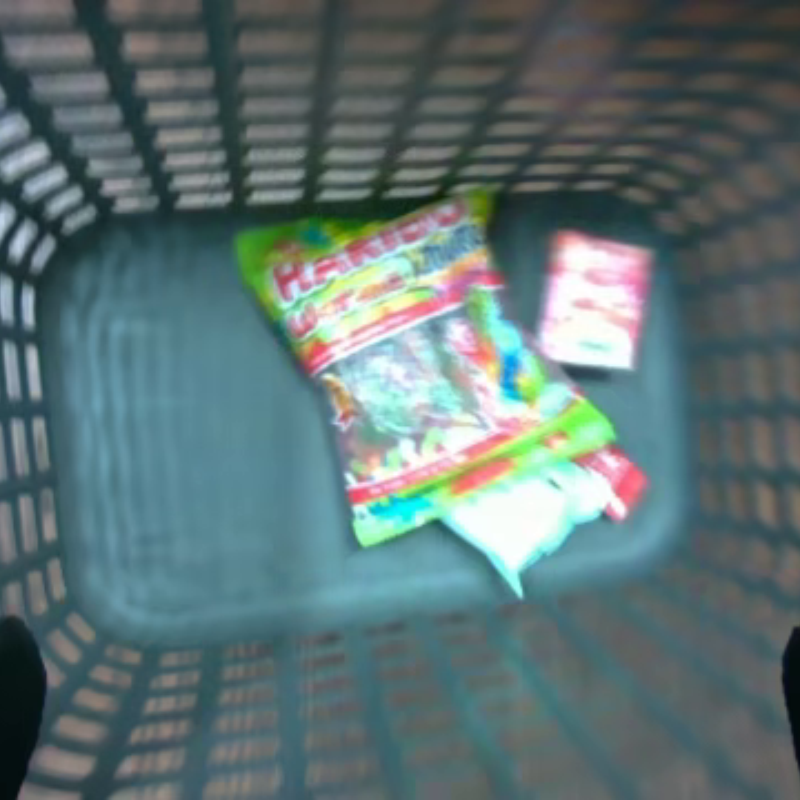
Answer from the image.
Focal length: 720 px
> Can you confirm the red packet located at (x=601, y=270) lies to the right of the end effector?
yes
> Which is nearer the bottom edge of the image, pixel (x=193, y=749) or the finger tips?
Pixel (x=193, y=749) is closer to the bottom edge than the finger tips.
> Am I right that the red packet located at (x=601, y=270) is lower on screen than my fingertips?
No.
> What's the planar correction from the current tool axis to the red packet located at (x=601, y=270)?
Go 10.4 centimetres right and 4.2 centimetres down.
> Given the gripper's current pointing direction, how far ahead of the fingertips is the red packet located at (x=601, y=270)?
33.2 centimetres or so.
